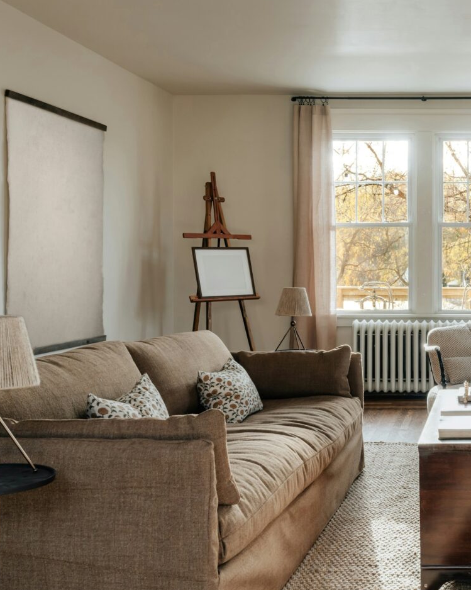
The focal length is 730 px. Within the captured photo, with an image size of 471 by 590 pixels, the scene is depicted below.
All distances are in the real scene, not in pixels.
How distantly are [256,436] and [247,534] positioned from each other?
954 millimetres

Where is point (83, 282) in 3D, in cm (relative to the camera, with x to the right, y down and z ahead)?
(-107, -9, 513)

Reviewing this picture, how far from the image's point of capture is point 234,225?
6.70m

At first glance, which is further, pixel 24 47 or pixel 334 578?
pixel 24 47

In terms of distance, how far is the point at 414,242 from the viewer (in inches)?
262

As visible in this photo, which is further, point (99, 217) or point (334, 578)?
point (99, 217)

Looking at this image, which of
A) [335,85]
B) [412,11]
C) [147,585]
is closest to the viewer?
[147,585]

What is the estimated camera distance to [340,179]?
22.2ft

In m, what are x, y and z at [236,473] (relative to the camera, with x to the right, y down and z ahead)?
(0.00, 0.61, 2.50)

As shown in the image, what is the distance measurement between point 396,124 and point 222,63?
1.91m

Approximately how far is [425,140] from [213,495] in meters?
5.32

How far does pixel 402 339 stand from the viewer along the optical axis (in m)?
6.51

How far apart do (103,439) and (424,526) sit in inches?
47.7

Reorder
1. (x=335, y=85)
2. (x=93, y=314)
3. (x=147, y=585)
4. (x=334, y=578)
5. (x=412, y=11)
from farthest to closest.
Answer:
(x=335, y=85), (x=93, y=314), (x=412, y=11), (x=334, y=578), (x=147, y=585)

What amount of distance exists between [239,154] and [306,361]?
2.98 metres

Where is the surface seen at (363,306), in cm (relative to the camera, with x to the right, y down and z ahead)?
(119, 10, 676)

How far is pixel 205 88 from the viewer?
6369 mm

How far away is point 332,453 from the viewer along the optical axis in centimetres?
331

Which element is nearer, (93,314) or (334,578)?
(334,578)

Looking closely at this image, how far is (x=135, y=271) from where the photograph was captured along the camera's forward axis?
6.01 m

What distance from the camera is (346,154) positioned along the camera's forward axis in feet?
22.1

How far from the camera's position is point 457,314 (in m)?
6.62

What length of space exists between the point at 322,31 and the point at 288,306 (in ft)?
6.27
